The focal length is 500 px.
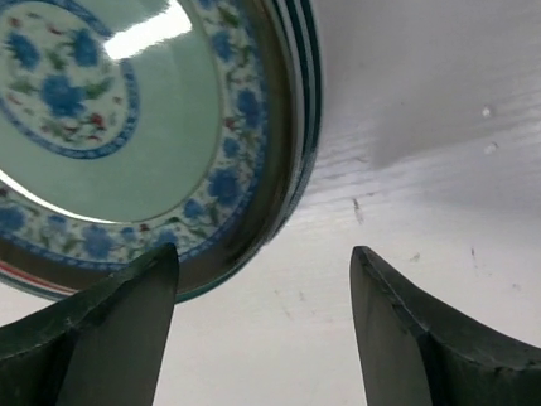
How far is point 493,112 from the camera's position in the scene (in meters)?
0.14

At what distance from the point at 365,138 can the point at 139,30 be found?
75mm

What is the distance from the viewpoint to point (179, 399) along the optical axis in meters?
0.27

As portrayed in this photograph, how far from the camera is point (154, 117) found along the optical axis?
0.516ft

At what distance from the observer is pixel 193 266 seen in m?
0.18

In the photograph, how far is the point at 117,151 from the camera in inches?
6.62

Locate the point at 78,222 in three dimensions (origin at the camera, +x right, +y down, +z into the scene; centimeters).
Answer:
(-7.2, 0.7, 18.7)

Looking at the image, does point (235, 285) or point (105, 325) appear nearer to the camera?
point (105, 325)

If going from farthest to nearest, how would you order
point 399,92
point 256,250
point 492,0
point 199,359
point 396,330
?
point 199,359 > point 256,250 > point 399,92 > point 492,0 > point 396,330

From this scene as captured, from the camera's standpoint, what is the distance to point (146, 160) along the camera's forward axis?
6.58 inches

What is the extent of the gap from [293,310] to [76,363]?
0.14m

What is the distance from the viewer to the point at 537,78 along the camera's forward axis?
13.1cm

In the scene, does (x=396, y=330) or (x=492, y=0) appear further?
(x=492, y=0)

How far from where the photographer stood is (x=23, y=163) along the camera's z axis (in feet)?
0.58

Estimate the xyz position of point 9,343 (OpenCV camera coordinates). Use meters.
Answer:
(-0.040, 0.022, 0.076)

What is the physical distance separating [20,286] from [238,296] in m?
0.09

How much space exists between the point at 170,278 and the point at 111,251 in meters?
0.06

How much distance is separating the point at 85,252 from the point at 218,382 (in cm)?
10.5

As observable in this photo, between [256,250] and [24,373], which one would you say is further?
[256,250]

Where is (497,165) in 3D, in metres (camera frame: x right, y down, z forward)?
(0.069, -0.011, 0.149)

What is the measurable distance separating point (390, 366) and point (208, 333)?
0.15 m

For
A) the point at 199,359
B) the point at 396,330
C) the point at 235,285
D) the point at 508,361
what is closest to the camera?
the point at 508,361

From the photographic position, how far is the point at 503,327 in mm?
184
